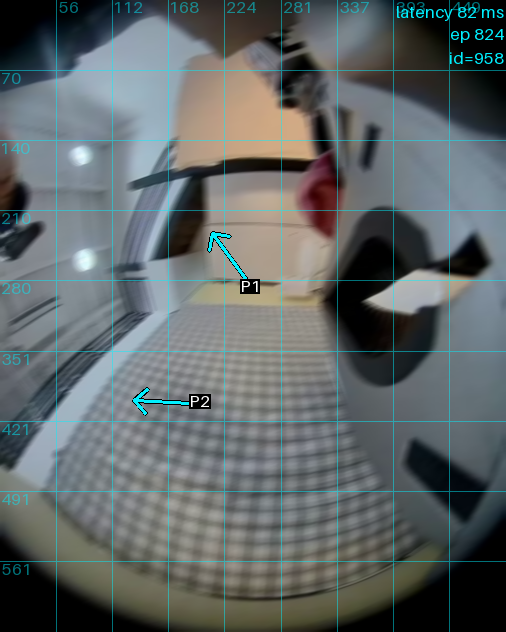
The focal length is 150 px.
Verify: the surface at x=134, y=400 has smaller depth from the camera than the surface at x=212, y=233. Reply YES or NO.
YES

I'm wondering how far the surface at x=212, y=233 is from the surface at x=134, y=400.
1917 mm

